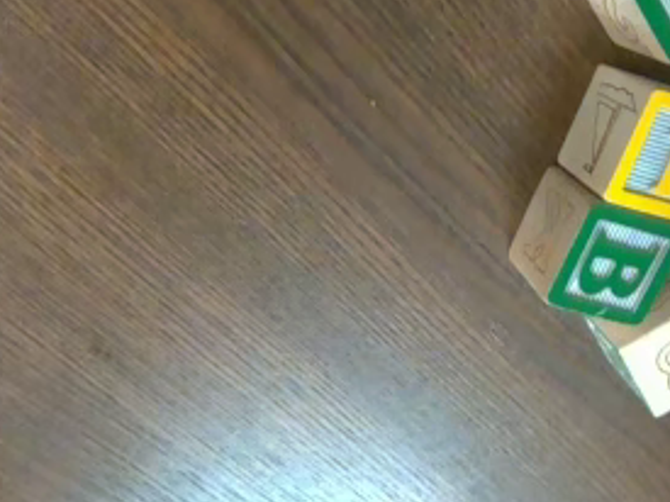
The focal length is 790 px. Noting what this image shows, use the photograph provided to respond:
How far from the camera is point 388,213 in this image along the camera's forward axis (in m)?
0.226

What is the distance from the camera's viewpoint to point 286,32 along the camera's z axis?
0.201 metres

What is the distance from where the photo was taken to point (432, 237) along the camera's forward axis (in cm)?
23.1

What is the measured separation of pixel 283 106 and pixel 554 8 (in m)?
0.075

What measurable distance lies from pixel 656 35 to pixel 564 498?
167 mm

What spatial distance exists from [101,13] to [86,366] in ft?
0.337

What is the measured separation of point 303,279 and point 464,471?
0.304ft

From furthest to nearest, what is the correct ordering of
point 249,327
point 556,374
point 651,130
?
point 556,374 → point 249,327 → point 651,130

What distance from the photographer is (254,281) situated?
22.9cm

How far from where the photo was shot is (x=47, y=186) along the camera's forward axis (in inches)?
8.25

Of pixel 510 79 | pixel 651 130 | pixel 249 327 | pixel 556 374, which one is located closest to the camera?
pixel 651 130

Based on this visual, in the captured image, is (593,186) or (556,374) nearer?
(593,186)

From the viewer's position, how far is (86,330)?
22.9 centimetres

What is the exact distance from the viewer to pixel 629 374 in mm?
223

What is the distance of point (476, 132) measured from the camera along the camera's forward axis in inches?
8.63

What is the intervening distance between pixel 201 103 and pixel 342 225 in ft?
0.171

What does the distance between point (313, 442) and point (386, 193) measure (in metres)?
0.087

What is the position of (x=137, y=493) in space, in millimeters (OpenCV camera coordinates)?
(-64, 79, 256)

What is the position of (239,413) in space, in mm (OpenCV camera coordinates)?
(-30, 51, 248)

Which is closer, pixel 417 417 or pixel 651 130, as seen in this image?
pixel 651 130

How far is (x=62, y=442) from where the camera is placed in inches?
9.60

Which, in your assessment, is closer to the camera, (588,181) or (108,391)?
(588,181)

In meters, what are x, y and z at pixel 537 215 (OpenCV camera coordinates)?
(0.057, -0.010, 0.224)
